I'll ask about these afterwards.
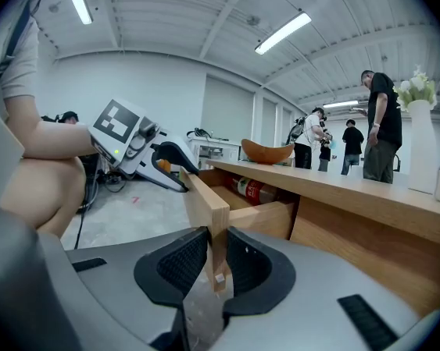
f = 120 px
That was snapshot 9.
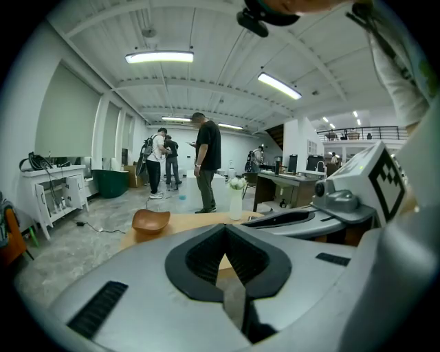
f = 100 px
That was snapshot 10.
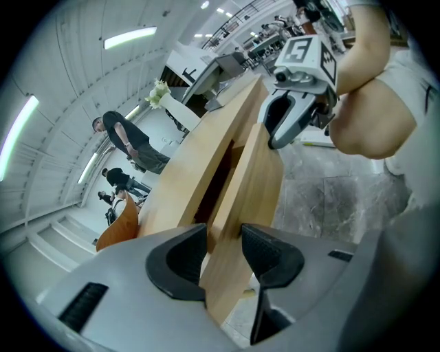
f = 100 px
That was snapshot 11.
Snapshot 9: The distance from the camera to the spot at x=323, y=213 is 0.3 ft.
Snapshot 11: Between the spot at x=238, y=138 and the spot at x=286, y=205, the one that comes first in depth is the spot at x=238, y=138.
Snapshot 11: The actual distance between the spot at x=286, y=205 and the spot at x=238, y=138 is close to 1.3 ft.
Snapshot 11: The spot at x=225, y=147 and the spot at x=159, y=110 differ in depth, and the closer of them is the spot at x=225, y=147.
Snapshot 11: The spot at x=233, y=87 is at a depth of 1.0 ft.
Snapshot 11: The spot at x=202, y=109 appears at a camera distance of 4.6 ft.
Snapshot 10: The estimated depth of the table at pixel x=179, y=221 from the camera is 2.1 ft.
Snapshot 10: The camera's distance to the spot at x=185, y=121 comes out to 13.7 ft.
